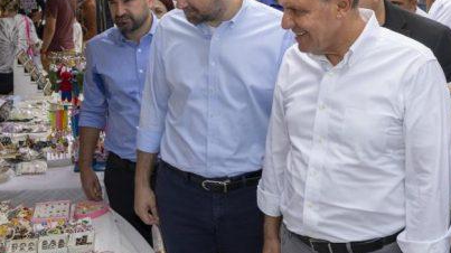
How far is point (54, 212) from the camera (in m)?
2.746
